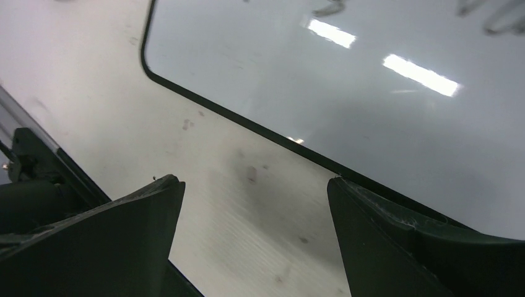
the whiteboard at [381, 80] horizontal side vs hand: right
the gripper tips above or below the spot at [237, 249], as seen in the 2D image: above
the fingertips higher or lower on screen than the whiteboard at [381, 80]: lower
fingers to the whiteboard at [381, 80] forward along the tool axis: 3.0 centimetres
